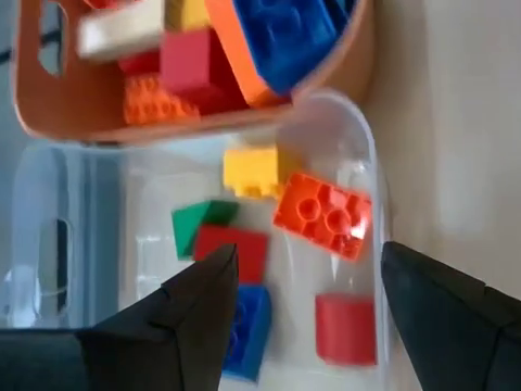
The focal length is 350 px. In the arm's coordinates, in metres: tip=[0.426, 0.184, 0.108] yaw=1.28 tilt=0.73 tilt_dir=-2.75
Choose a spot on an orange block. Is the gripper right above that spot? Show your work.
Orange block: pixel (322, 215)
Going straight down, the gripper lands at: (364, 262)
Error right in the image ≈ -0.018 m
Error up in the image ≈ 0.023 m
Image right, in the arm's axes = (cos(yaw), sin(yaw)) = (cos(1.28), sin(1.28)) = (0.287, 0.958)
Image up, in the arm's axes = (-sin(yaw), cos(yaw)) = (-0.958, 0.287)
Move = error right × image right + error up × image up = -0.018 × (0.287, 0.958) + 0.023 × (-0.958, 0.287) = (-0.027, -0.011) m
Target = tip + move = (0.426, 0.184) + (-0.027, -0.011) = (0.399, 0.173) m
Distance to move = √((-0.027)² + (-0.011)²) = 0.029 m
Lined up (within 0.02 m)? 0.029 ≥ 0.02, so no
